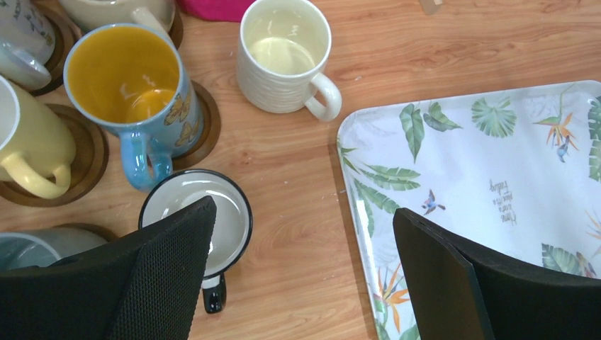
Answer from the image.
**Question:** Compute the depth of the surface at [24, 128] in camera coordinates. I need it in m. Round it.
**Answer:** Looks like 0.23 meters.

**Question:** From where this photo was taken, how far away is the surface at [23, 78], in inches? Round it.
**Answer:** Close to 10 inches.

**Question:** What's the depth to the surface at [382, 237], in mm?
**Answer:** Maybe 367 millimeters.

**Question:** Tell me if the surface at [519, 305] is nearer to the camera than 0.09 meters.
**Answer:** yes

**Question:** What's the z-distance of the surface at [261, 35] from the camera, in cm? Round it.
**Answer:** The camera is 33 centimeters from the surface at [261, 35].

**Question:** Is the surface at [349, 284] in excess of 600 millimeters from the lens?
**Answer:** no

